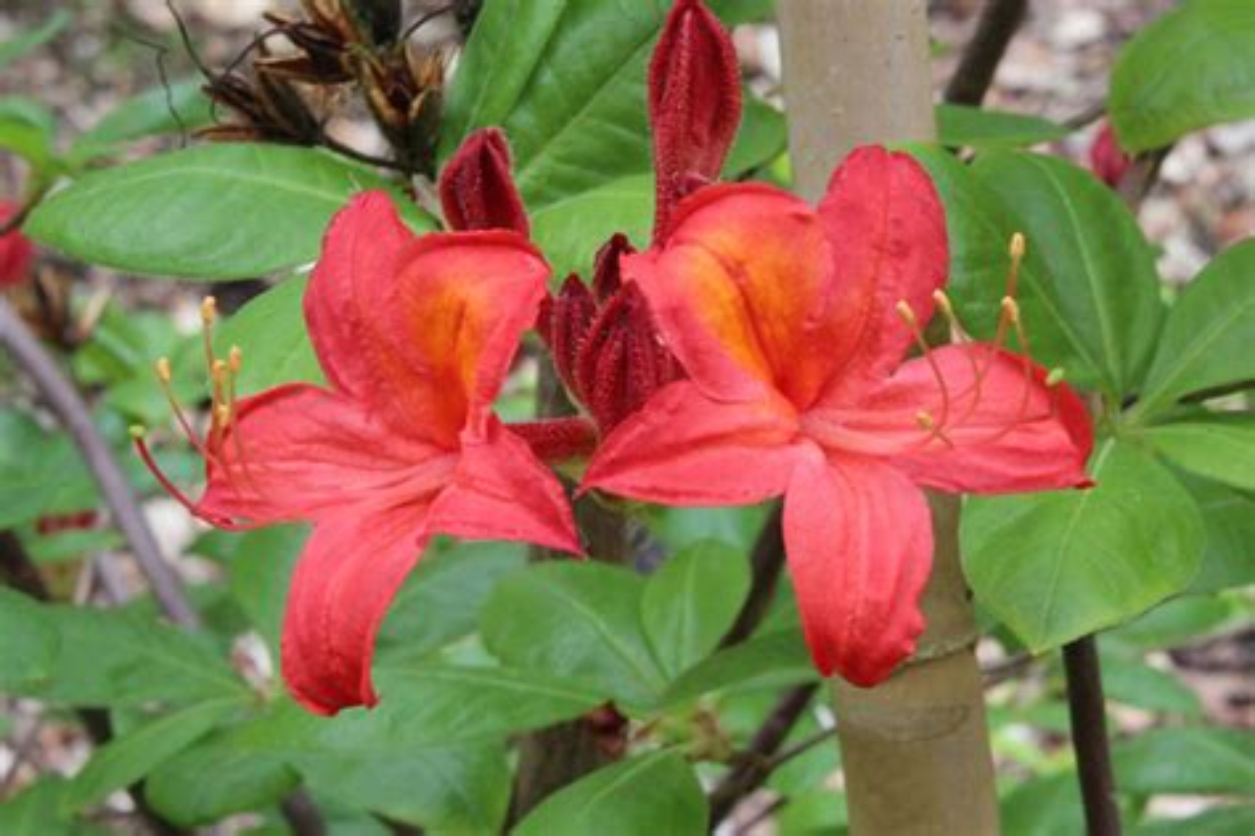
As far as I can tell, the red flower bud located at (607, 342) is 15 inches from the camera.
The estimated distance from the dark red bud scale located at (483, 186) to pixel (512, 271) is 1 inch.
Taking depth into account, the green leaf located at (205, 210) and the red flower located at (835, 392) are 4 inches apart.
From the viewpoint of this photo, the green leaf located at (205, 210) is 17 inches away.
The 3D distance between pixel (753, 472) and the flower petal located at (970, 424) comes to 1 inch.
Of pixel (1121, 289) and the red flower located at (835, 392), the one with the larger depth is pixel (1121, 289).
From where the picture was taken, the flower petal located at (970, 424) is about 15 inches away.
